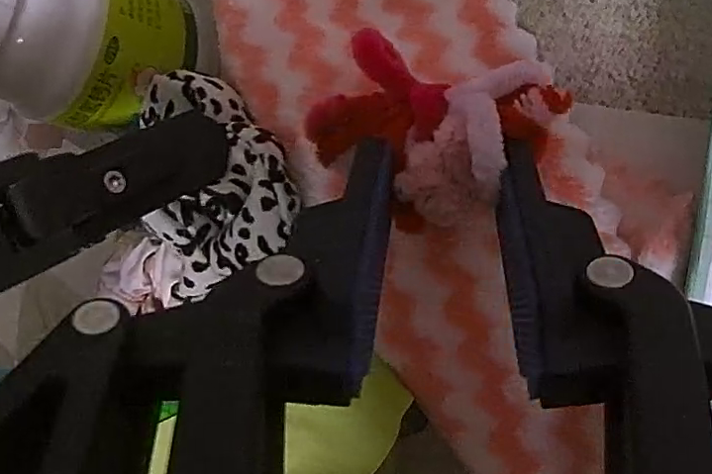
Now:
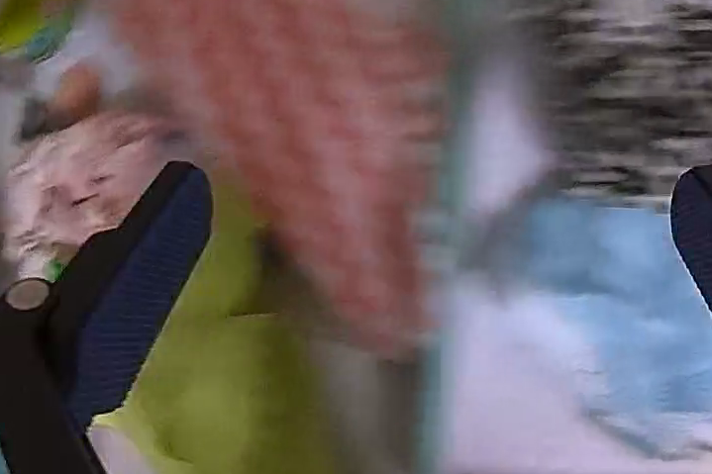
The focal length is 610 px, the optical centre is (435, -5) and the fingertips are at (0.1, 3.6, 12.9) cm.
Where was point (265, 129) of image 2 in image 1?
[419, 283]
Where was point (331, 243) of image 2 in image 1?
[493, 426]
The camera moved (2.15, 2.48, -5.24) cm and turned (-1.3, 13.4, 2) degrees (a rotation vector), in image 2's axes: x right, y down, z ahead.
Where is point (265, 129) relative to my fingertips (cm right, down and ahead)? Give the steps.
Same point in image 1: (419, 283)
Lens distortion: too large to triangulate
Depth by eye ≈ 18.6 cm
Right of the camera ≈ -5.4 cm
Down from the camera ≈ 4.3 cm
Offset = (right, down, depth) - fingertips = (-5.4, 4.3, 18.6) - (0.1, 3.6, 12.9) = (-5.5, 0.7, 5.7) cm
Between the fingers? no
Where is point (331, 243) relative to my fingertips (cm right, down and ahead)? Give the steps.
Same point in image 1: (493, 426)
Lens distortion: too large to triangulate
Depth by eye ≈ 17.7 cm
Right of the camera ≈ -3.2 cm
Down from the camera ≈ 7.8 cm
Offset = (right, down, depth) - fingertips = (-3.2, 7.8, 17.7) - (0.1, 3.6, 12.9) = (-3.3, 4.2, 4.8) cm
Between the fingers? no
